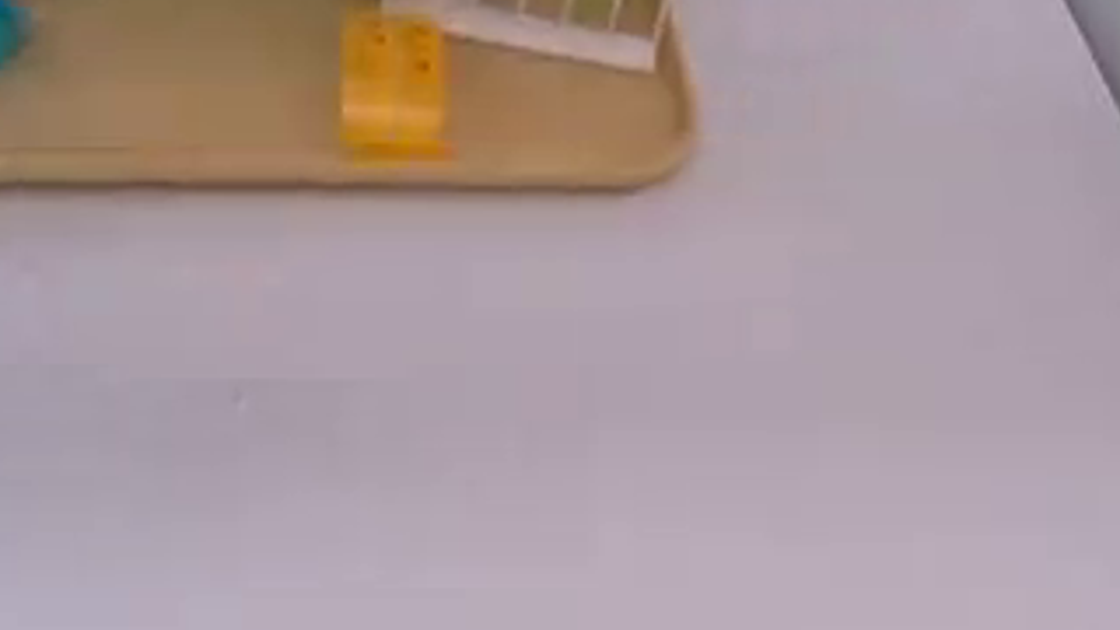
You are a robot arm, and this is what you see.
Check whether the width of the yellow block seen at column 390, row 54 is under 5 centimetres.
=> Yes
